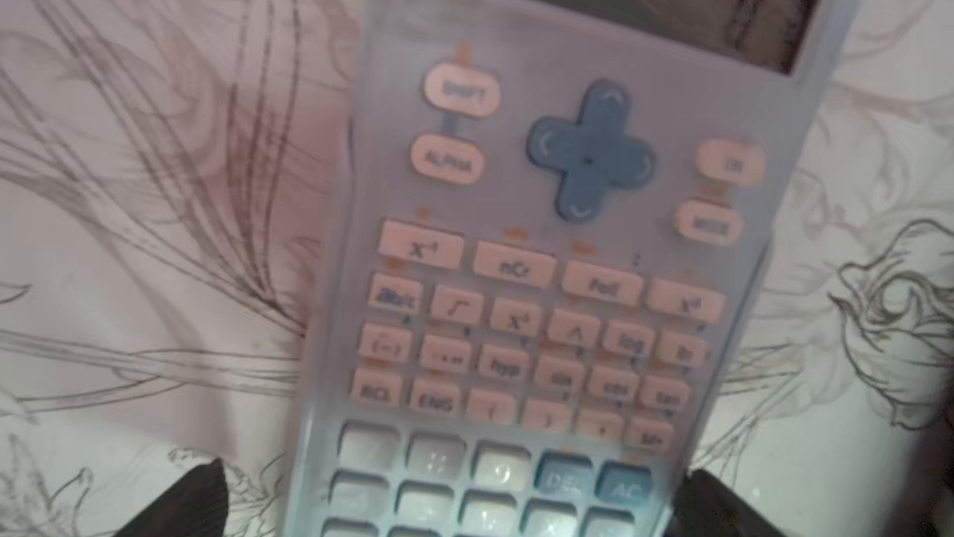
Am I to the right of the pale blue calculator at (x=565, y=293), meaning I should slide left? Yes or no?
No.
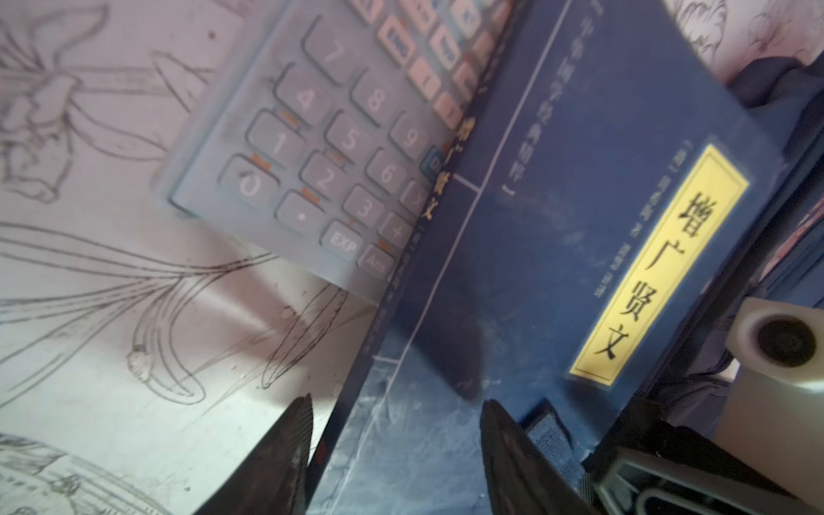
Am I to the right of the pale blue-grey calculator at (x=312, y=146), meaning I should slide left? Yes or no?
Yes.
